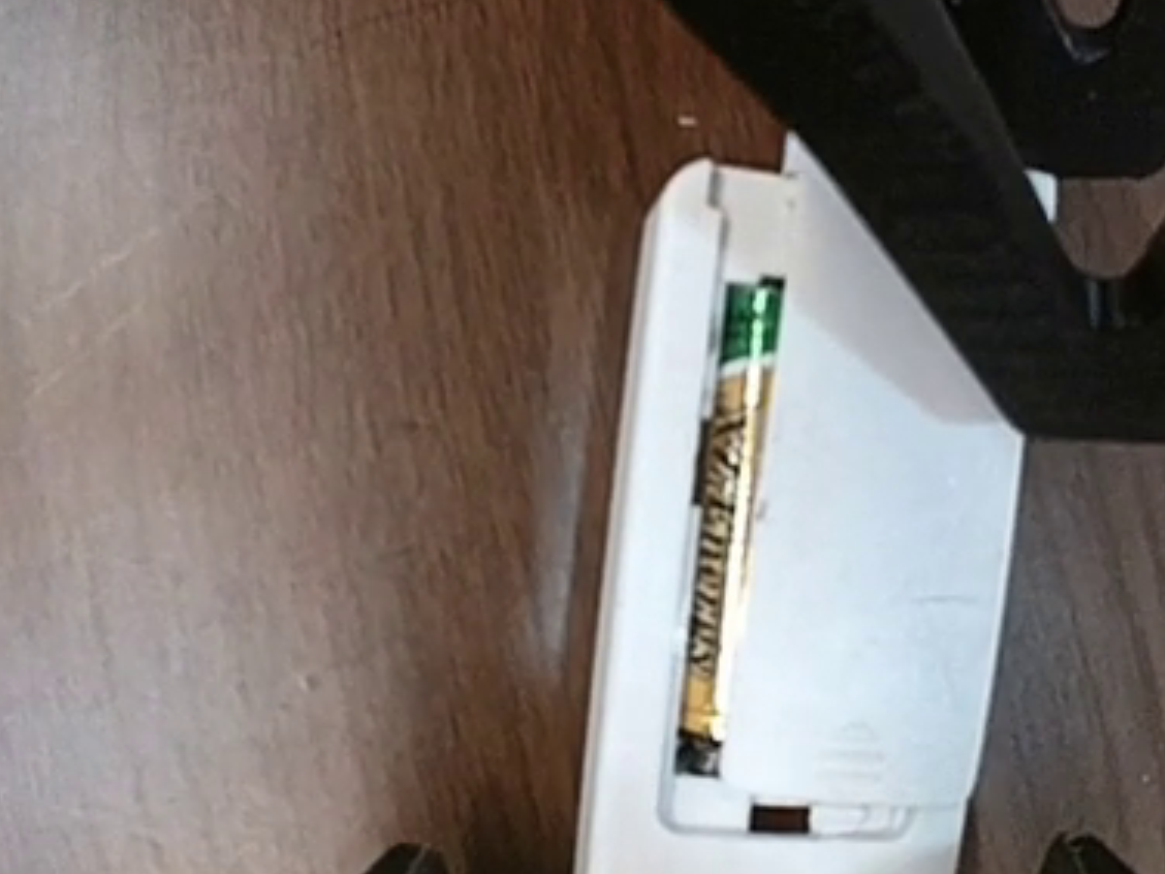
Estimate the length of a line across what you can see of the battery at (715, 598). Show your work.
Physical size ≈ 4.4 cm
Endpoints: (694, 774), (753, 284)
Size in pixels = sqrt((753 - 694)^2 + (774 - 284)^2) = 494 px
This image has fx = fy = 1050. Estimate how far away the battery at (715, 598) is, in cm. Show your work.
Depth = focal length * physical size / size in pixels = 1050 * 4.4 / 494 = 9.4 cm
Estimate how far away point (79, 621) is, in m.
0.097
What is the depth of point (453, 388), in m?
0.108
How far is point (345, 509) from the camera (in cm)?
10.4
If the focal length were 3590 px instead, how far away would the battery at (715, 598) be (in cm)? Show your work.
Depth = focal length * physical size / size in pixels = 3590 * 4.4 / 494 = 32.0 cm
